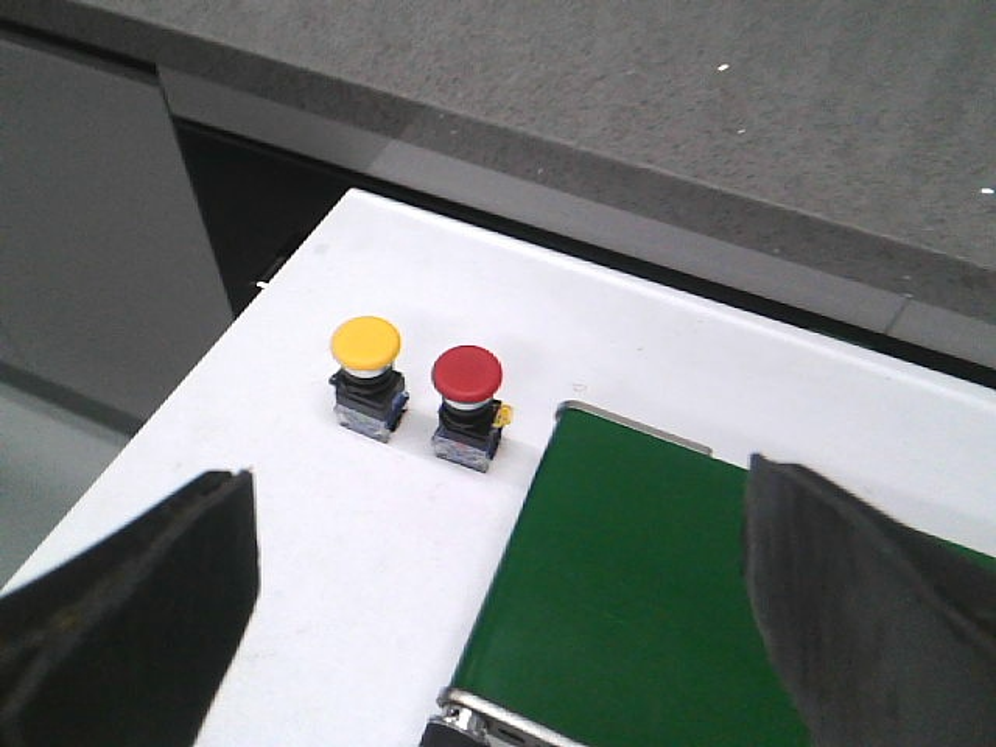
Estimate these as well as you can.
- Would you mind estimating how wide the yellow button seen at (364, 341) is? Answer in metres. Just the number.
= 0.037
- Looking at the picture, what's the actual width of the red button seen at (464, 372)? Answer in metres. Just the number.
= 0.036
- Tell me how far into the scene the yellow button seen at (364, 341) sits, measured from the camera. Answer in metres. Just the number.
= 0.416
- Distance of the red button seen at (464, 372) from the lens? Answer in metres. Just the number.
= 0.405
